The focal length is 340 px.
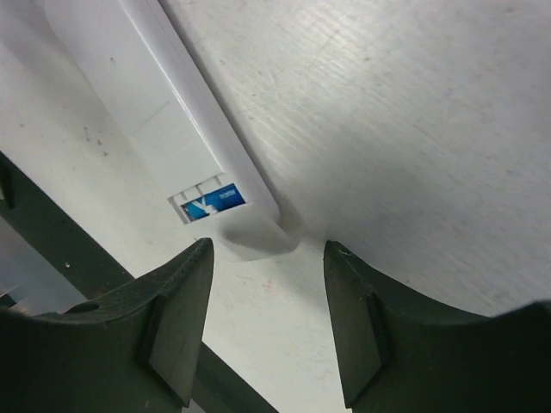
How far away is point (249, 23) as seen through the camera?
0.12m

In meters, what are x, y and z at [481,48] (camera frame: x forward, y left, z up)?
(0.087, -0.054, 0.041)

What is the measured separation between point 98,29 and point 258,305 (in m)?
0.16

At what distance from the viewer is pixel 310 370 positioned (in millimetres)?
213

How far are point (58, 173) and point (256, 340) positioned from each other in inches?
7.92

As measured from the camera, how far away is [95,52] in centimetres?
14.1

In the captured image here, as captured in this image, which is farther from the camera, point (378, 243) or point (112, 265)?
point (112, 265)

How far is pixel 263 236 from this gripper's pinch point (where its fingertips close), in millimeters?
9

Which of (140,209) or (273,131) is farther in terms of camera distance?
(140,209)

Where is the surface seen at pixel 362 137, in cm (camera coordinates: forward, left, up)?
(11.7, -3.1, 2.4)

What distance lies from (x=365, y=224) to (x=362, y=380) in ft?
0.21

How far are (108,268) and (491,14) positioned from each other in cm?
32.3

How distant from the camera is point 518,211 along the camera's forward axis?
0.10 m

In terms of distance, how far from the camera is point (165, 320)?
8.3 cm

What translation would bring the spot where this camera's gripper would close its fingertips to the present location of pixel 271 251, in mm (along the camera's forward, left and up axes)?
(17, -2, -4)

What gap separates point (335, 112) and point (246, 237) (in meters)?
0.07

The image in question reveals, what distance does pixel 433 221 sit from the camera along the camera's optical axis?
0.390 feet

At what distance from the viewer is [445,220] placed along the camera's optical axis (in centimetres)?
11.6

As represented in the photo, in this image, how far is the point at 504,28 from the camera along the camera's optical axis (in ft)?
0.27

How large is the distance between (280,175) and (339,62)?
5.3cm

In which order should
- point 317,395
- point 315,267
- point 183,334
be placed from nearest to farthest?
point 183,334, point 315,267, point 317,395

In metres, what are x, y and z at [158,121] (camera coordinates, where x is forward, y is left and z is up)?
(0.143, 0.048, 0.035)

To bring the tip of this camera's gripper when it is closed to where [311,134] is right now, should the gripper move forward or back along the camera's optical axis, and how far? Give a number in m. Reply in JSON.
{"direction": "back", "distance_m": 0.022}

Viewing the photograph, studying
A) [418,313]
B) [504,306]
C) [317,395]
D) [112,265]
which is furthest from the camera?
[112,265]

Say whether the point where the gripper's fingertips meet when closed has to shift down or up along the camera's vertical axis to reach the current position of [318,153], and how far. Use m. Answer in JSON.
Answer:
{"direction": "up", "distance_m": 0.039}

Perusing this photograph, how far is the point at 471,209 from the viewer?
11.0 centimetres

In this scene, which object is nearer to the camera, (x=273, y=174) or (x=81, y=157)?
(x=273, y=174)
